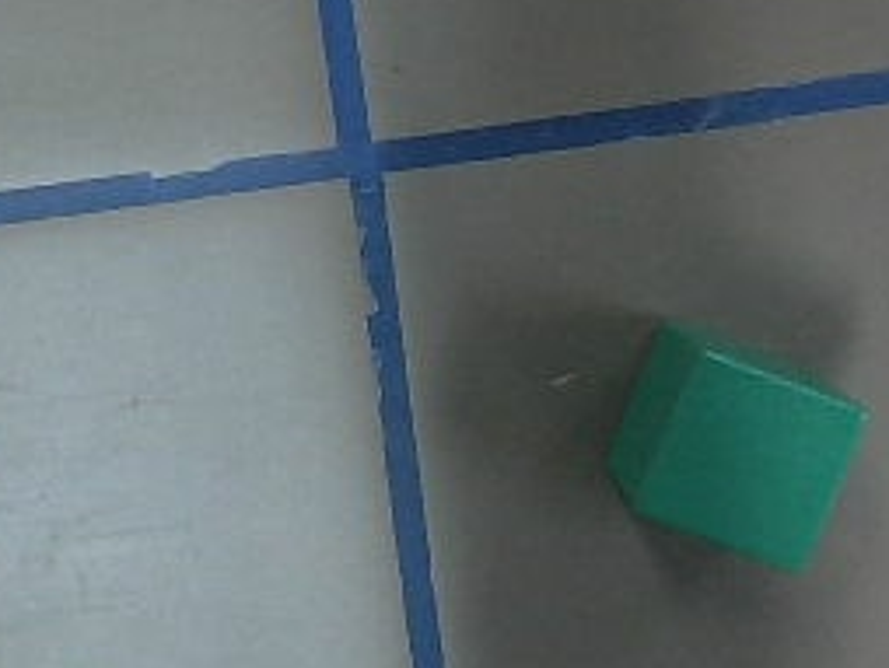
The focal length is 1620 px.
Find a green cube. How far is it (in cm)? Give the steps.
Position in the image: (733, 452)
Endpoints: (631, 409), (839, 490)
Apparent span = √((839 − 631)² + (490 − 409)²) = 223 px
Actual span ≈ 6.1 cm
Depth = focal length × actual span / apparent span = 1620 × 6.1 / 223 = 44.3 cm
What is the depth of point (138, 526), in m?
0.503
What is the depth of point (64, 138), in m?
0.492
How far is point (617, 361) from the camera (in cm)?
49.2
